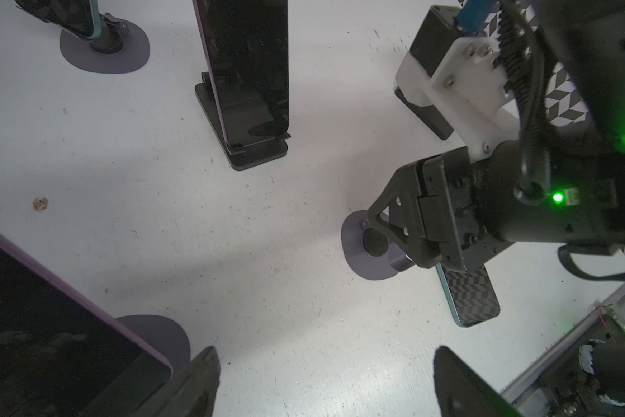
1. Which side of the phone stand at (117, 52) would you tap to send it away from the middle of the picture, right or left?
right
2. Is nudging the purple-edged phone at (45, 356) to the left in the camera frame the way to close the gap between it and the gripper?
no
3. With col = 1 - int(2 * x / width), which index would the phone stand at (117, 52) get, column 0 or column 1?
column 1
